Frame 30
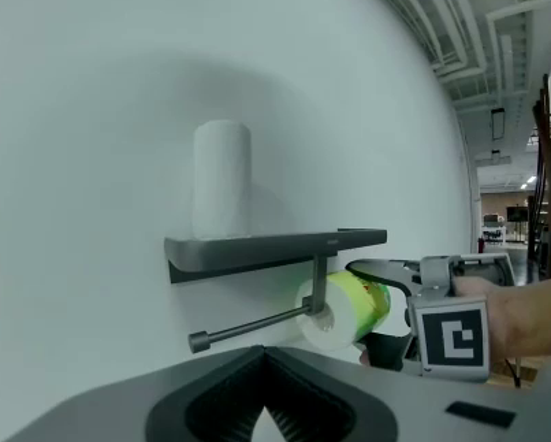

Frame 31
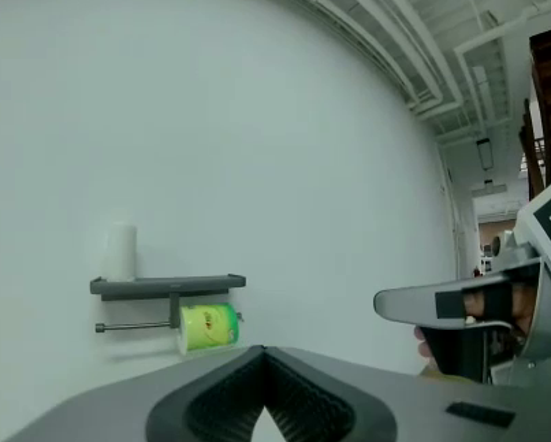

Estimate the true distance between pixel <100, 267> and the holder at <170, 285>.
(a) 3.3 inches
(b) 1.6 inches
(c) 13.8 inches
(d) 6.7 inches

d

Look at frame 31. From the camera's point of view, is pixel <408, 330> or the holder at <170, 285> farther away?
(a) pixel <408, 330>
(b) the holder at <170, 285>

a

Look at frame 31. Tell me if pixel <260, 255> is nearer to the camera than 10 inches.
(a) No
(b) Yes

a

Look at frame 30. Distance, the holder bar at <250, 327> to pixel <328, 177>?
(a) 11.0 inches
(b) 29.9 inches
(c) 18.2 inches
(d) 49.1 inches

a

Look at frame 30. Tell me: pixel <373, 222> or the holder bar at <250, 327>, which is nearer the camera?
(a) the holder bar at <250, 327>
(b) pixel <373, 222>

a

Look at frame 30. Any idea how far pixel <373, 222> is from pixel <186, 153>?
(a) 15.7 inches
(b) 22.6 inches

a

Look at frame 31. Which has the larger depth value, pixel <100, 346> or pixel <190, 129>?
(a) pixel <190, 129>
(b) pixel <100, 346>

a

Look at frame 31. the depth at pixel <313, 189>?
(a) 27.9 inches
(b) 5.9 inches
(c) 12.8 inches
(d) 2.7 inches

a

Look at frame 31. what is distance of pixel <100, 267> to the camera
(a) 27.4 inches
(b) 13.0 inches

b

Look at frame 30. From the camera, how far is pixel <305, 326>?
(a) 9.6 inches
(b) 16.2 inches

a

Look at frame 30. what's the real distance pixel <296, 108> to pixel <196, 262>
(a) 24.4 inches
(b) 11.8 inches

b

